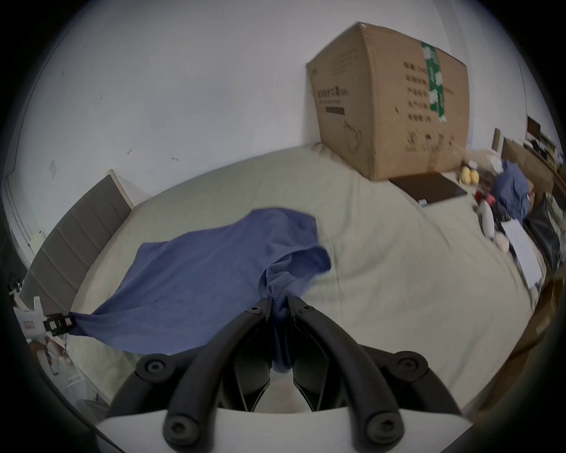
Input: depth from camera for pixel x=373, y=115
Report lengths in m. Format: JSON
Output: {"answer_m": 0.355}
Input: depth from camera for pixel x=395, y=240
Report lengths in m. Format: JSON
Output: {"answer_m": 0.296}
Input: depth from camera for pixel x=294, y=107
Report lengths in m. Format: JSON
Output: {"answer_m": 0.812}
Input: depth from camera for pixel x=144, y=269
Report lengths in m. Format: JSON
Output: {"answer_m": 0.358}
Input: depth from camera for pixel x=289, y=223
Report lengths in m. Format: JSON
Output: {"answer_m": 0.387}
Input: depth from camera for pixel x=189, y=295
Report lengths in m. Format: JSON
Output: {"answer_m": 0.289}
